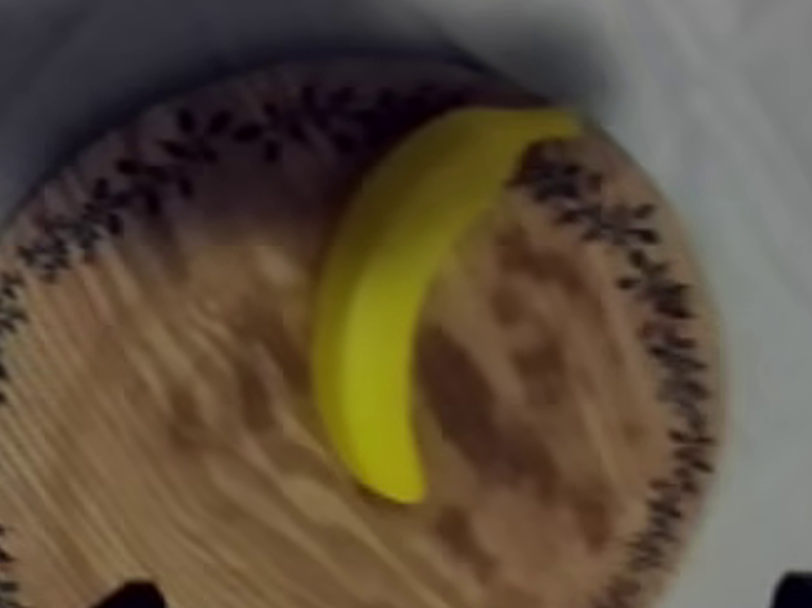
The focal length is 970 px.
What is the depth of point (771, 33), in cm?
32.8
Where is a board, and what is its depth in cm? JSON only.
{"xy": [120, 425], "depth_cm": 29.9}
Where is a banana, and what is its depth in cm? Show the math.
Pixel: (376, 301)
Edges: (338, 457), (491, 107)
Span in the image = √((491 − 338)² + (457 − 107)²) = 382 px
Real span ≈ 12.0 cm
Distance = focal length × real span / span in the image = 970 × 12.0 / 382 = 30.5 cm
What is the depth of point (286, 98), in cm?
27.2
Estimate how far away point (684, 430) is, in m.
0.376
